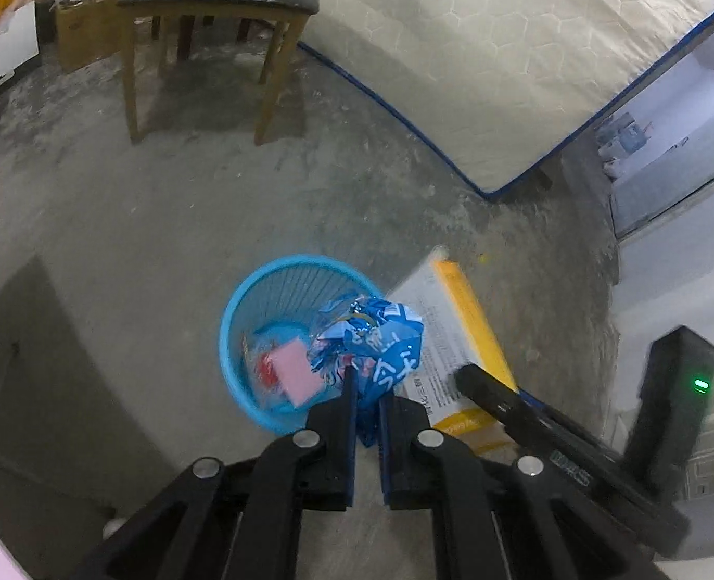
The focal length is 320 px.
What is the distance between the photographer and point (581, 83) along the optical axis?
1.994 ft

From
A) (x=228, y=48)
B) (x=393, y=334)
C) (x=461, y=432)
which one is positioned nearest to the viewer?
(x=393, y=334)

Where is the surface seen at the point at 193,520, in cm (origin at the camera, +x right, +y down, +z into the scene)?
(-3.2, 4.4, 4.4)

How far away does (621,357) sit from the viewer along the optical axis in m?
1.161

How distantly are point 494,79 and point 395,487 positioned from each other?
1.067m

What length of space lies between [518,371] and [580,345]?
0.461m

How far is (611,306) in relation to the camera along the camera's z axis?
4.377 ft

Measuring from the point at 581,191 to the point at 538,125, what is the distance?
1.369 m

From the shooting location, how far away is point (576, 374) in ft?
3.180

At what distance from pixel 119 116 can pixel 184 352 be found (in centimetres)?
70.1

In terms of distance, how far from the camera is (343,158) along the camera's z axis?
2.806ft

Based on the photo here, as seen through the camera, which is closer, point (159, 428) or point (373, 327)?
point (373, 327)

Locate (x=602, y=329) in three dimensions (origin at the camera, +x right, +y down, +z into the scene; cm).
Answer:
(116.5, 17.9, 118.6)

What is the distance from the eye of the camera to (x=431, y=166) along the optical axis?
3.320 feet

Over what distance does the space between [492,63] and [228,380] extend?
1.045 meters

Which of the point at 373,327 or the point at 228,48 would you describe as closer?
the point at 373,327

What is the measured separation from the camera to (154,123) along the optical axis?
0.650 meters

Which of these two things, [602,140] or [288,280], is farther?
[602,140]

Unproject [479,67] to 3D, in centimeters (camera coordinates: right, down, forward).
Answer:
(37.3, -68.9, 76.0)

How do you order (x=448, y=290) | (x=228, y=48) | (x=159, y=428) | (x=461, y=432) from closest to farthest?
(x=461, y=432), (x=448, y=290), (x=159, y=428), (x=228, y=48)

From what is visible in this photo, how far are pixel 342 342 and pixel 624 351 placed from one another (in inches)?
67.73

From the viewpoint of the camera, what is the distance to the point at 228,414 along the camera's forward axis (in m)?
0.518

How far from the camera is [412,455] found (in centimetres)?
7.1
